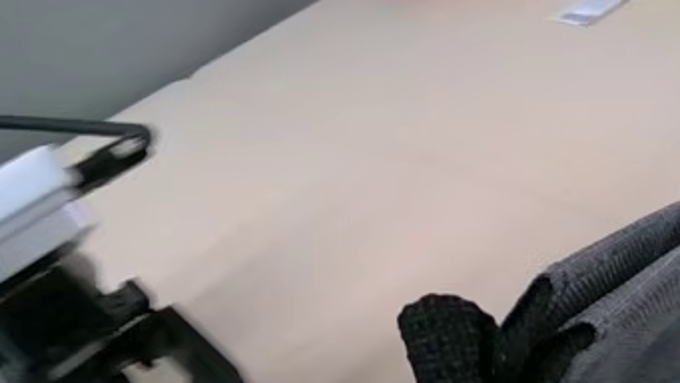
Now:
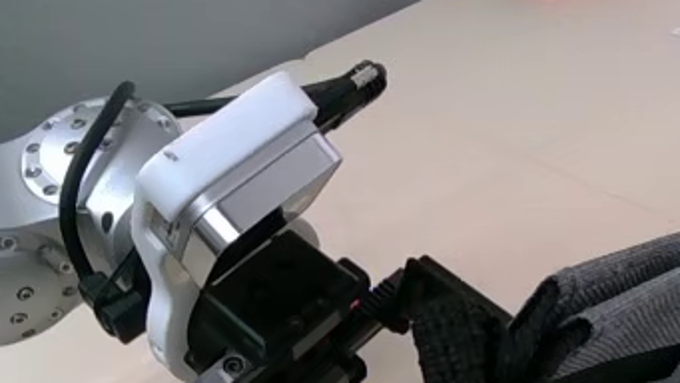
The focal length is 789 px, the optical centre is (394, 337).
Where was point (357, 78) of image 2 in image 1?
moved
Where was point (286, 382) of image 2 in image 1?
moved
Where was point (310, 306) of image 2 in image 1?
moved
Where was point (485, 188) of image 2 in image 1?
[382, 189]
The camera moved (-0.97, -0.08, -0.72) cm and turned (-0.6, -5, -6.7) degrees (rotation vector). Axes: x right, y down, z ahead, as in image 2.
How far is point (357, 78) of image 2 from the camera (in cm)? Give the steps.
In image 1: it moved, so can't triangulate
Depth by eye ≈ 19.4 cm
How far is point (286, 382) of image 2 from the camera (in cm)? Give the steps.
In image 1: it moved, so can't triangulate
Depth by eye ≈ 22.2 cm
